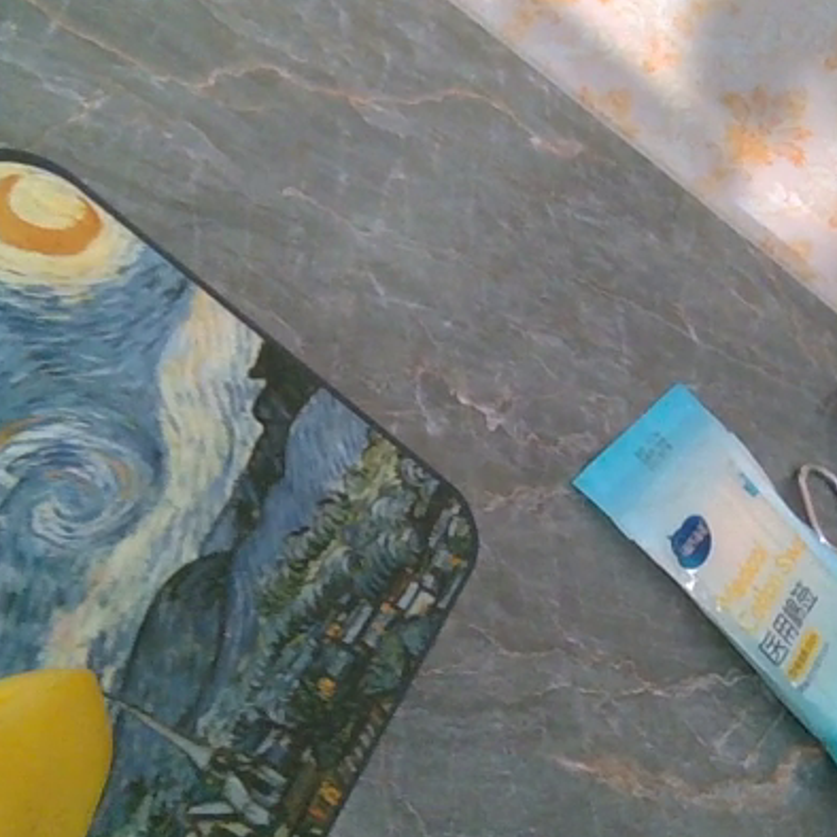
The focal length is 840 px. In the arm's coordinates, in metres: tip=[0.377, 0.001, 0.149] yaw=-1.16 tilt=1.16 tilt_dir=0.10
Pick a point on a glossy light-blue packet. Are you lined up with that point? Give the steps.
Glossy light-blue packet: at (767, 610)
Going straight down, the gripper lands at: (302, 791)
Error right in the picture ≈ 0.192 m
Error up in the picture ≈ 0.086 m
Picture right, in the arm's axes = (cos(yaw), sin(yaw)) = (cos(-1.16), sin(-1.16)) = (0.399, -0.917)
Picture up, in the arm's axes = (-sin(yaw), cos(yaw)) = (0.917, 0.399)
Move = error right · picture right + error up · picture up = 0.192 · (0.399, -0.917) + 0.086 · (0.917, 0.399) = (0.155, -0.142) m
New position = tip + move = (0.377, 0.001) + (0.155, -0.142) = (0.532, -0.141) m
Length of the move = √(0.155² + (-0.142)²) = 0.210 m
Lined up (within 0.02 m)? 0.210 ≥ 0.02, so no
